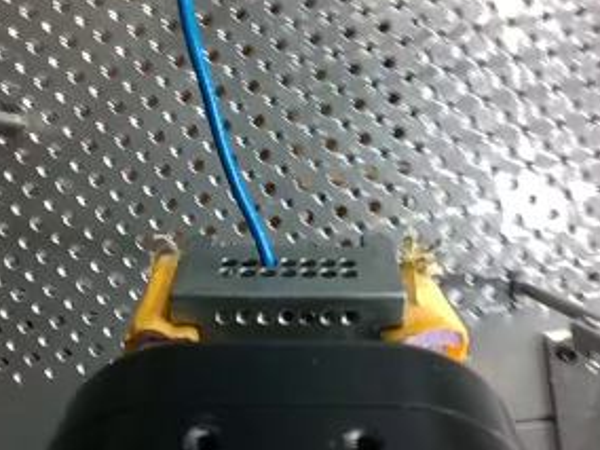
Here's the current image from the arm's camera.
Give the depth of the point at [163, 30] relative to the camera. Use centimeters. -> It's 36.5 cm away.
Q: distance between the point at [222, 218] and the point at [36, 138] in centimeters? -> 12.0 cm
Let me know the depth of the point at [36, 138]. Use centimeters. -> That's 37.4 cm.
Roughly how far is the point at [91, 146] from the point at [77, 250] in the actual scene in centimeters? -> ~6.3 cm
